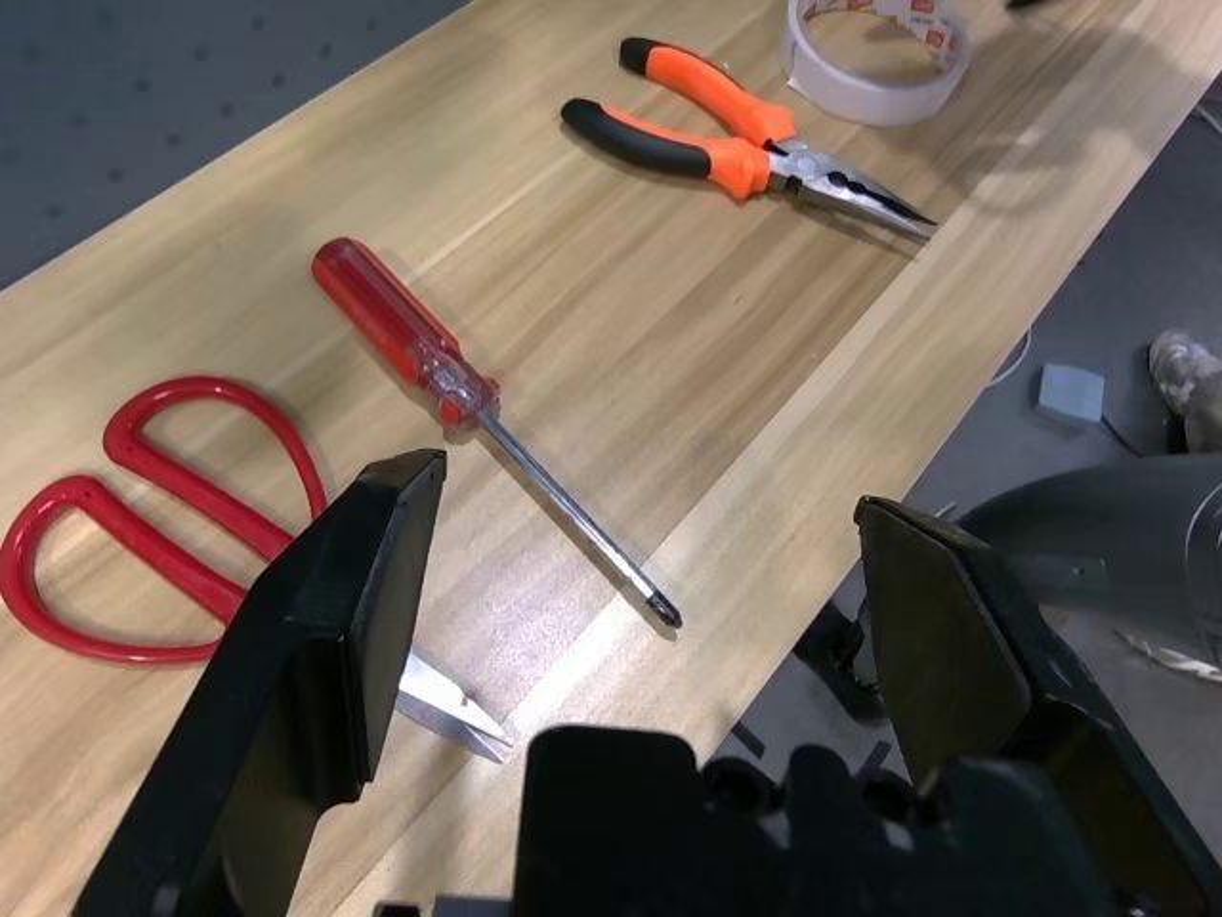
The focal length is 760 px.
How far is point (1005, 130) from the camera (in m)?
0.327
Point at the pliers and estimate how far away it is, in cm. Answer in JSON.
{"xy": [760, 161], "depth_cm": 30.6}
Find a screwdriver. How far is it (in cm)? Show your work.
Position in the image: (422, 352)
Opposite edges: (322, 248), (680, 624)
Size in pixels = sqrt((680 - 322)^2 + (624 - 248)^2) = 519 px
True size: about 17.9 cm
Distance = focal length * true size / size in pixels = 760 * 17.9 / 519 = 26.2 cm
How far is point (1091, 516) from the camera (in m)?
0.397
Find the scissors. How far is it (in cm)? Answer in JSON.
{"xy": [434, 702], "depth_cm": 22.0}
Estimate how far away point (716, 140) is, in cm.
30.9
